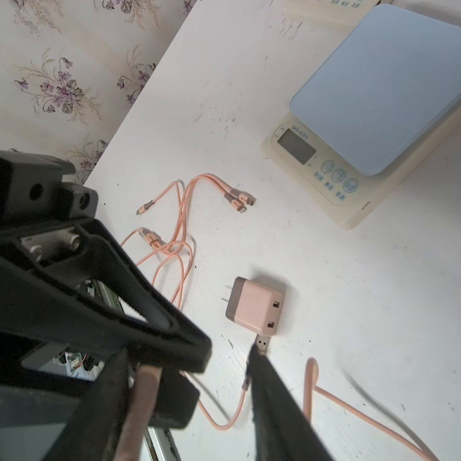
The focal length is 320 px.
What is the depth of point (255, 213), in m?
0.363
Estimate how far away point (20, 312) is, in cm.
9.6
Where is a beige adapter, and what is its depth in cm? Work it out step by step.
Location: (255, 301)
Opposite edges: (230, 298), (279, 317)
Size in pixels = √((279 − 230)² + (317 − 298)²) = 53 px
Physical size ≈ 4.9 cm
Distance from the camera = focal length × physical size ÷ size in pixels = 320 × 4.9 ÷ 53 = 29.6 cm
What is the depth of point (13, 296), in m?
0.095
